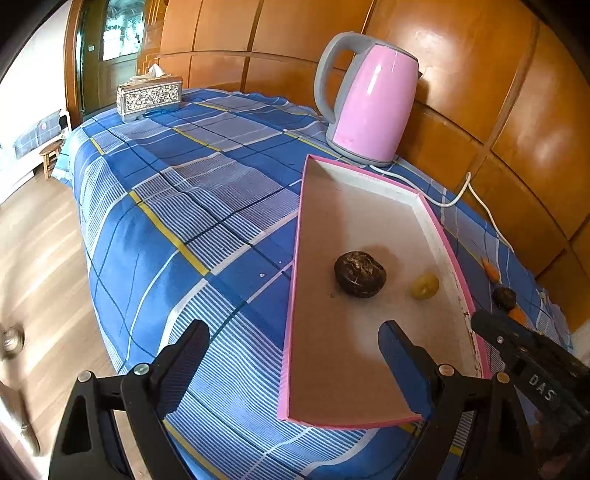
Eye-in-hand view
3D distance between the blue cloth @ (187, 199) and the small pale round fruit @ (424, 287) ... 0.25 m
breadth of the dark wrinkled fruit @ (361, 276) ... 0.04 m
viewer distance to the tissue box @ (138, 97) ... 0.34 m
Euclidean distance the tissue box @ (138, 97) to the dark wrinkled fruit @ (361, 276) ... 0.60 m
the blue cloth @ (187, 199) distance from viewpoint ... 0.22 m
